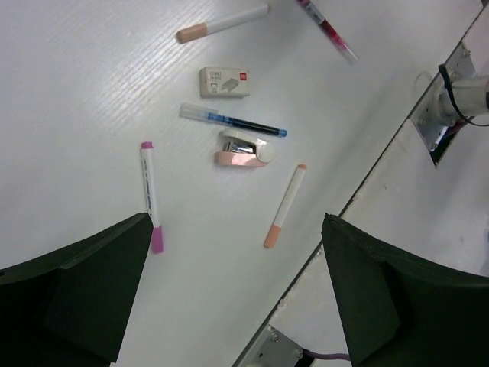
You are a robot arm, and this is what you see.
Rejecting the object shown lower in the frame, which of the white marker at (147,147) or the small rectangular white eraser at (219,82) would be chosen?
Answer:
The small rectangular white eraser.
If this image is rotated 90 degrees counterclockwise, would the pen at (191,111) end up below or above the gripper?
Answer:
Below.
